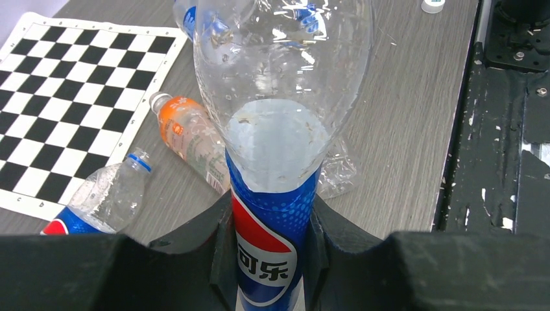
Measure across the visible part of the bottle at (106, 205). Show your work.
Real size: about 6.5 cm
Edges: (82, 184), (129, 224)
Size in the image = sqrt((129 - 82)^2 + (224 - 184)^2) = 62 px
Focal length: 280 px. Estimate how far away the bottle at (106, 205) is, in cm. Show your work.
Distance from the camera = focal length * real size / size in the image = 280 * 6.5 / 62 = 29.4 cm
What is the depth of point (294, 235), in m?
0.09
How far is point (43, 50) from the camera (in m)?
0.48
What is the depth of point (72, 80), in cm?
44.1
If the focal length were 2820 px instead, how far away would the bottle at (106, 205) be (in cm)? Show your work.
Distance from the camera = focal length * real size / size in the image = 2820 * 6.5 / 62 = 295.6 cm
